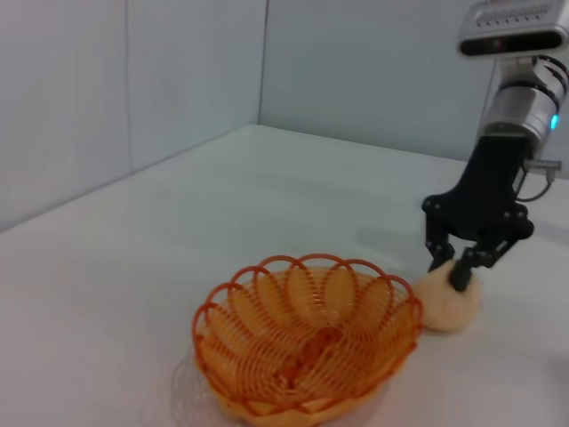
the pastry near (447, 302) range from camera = 43 cm
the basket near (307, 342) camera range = 38 cm
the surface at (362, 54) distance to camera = 90 cm
